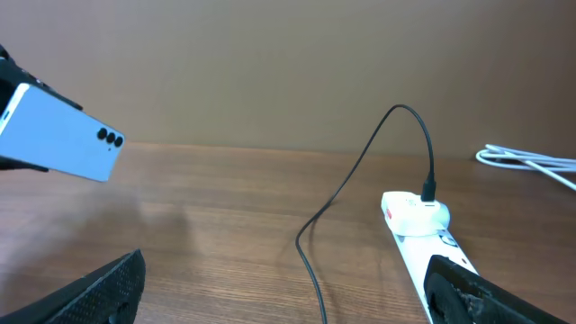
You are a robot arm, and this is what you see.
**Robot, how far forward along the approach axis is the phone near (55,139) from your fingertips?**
Roughly 204 millimetres.

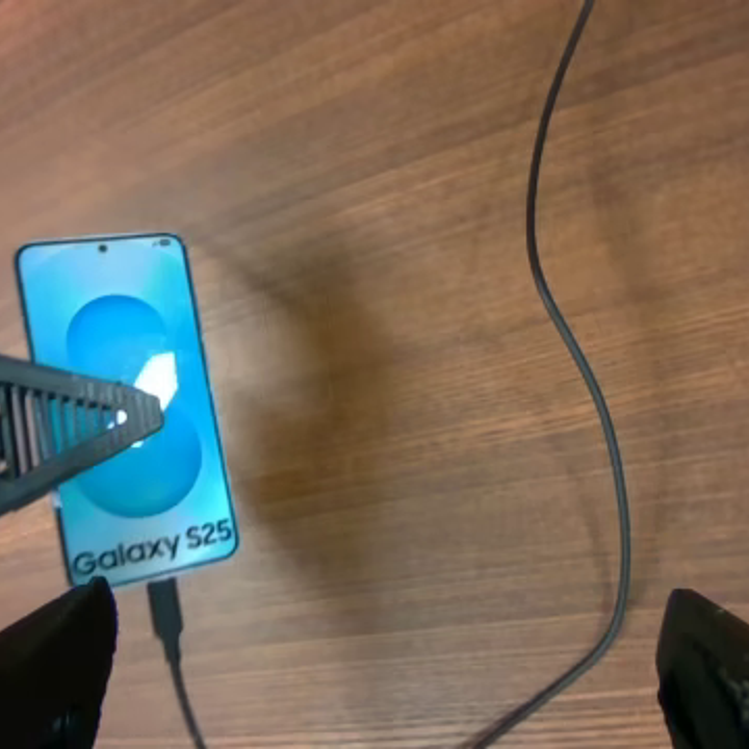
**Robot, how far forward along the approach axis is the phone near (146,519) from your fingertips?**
Roughly 153 millimetres.

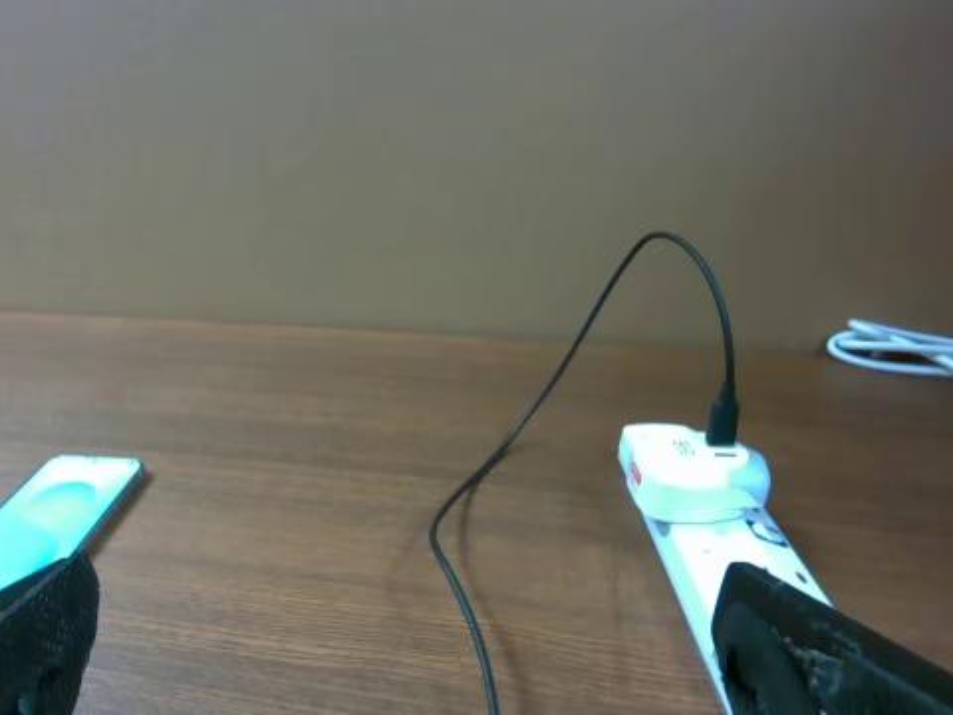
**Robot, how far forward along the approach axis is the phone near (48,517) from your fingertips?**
Roughly 234 millimetres.

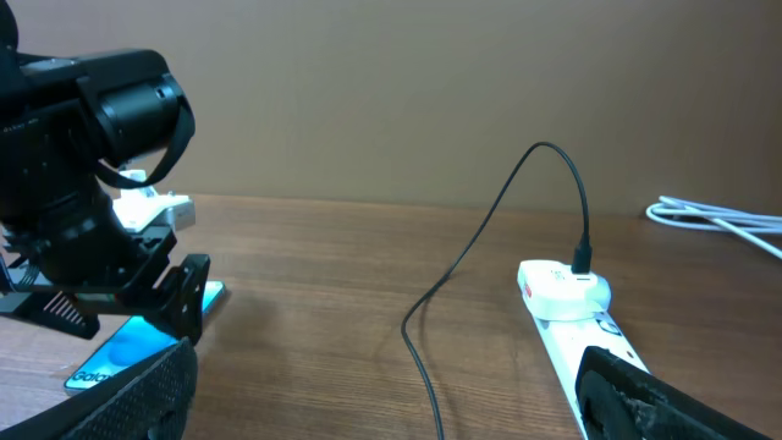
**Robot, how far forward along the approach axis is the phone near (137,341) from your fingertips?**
Roughly 200 millimetres.

